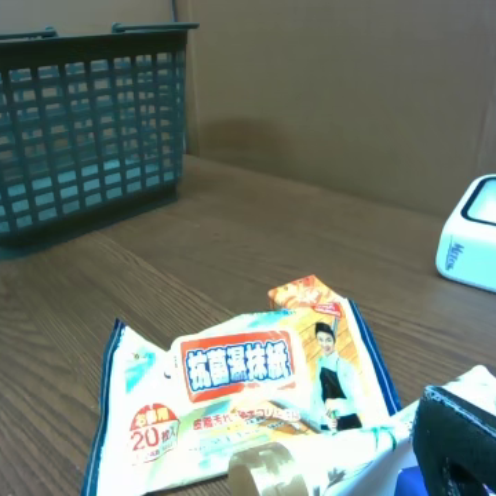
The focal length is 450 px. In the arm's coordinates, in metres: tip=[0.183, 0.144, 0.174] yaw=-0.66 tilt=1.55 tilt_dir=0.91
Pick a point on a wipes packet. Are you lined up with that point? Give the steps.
Wipes packet: pixel (241, 386)
Where the gripper would land, going straight down: below the image
Gap right in the image: about 0.024 m
Gap up in the image: about 0.165 m
Image right, in the arm's axes = (cos(yaw), sin(yaw)) = (cos(-0.66), sin(-0.66)) = (0.790, -0.613)
Image up, in the arm's axes = (-sin(yaw), cos(yaw)) = (0.613, 0.790)
Move = gap right * image right + gap up * image up = 0.024 * (0.790, -0.613) + 0.165 * (0.613, 0.790) = (0.120, 0.116) m
New position = tip + move = (0.183, 0.144) + (0.120, 0.116) = (0.303, 0.260) m
Length of the move = sqrt(0.120^2 + 0.116^2) = 0.167 m
Lined up (within 0.02 m)? 0.167 >= 0.02, so no
